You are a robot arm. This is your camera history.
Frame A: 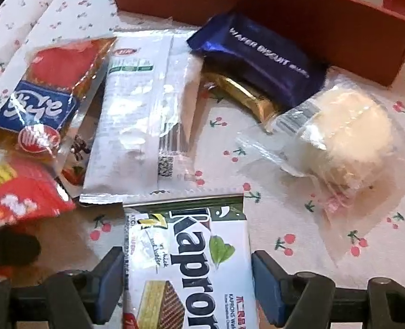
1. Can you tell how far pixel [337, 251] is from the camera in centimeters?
19.0
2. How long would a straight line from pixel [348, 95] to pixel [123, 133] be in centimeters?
14.1
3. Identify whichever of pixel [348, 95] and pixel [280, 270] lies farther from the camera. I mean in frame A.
pixel [348, 95]
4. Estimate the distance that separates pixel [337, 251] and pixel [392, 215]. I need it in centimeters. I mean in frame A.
4.9
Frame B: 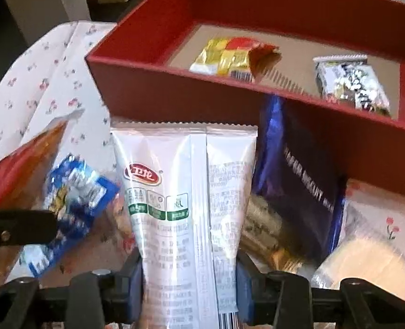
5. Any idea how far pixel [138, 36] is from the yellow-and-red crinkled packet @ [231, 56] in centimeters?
9.6
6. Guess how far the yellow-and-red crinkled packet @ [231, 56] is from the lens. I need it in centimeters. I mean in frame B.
31.5
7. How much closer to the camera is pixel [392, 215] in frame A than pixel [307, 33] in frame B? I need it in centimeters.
16.1
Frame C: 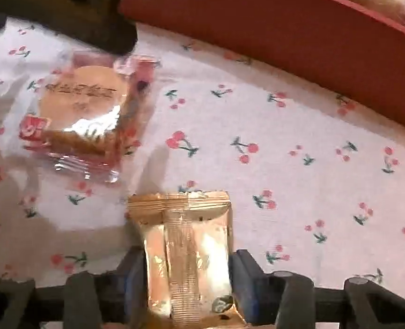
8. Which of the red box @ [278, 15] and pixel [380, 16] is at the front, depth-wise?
pixel [380, 16]
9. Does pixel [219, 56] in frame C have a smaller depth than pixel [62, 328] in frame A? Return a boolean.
False
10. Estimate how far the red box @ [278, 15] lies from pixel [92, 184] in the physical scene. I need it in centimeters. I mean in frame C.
14.1
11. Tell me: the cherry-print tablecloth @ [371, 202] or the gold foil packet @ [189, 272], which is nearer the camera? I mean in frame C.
gold foil packet
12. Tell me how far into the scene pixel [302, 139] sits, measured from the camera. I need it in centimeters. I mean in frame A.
18.6
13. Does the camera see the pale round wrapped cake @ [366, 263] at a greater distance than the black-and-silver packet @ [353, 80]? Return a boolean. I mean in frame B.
False
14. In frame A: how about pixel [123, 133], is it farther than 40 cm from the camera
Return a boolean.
False
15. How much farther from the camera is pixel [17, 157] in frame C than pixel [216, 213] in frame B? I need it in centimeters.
5.0
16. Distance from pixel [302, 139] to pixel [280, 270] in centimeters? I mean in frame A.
9.5
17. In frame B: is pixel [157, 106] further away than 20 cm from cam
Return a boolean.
True
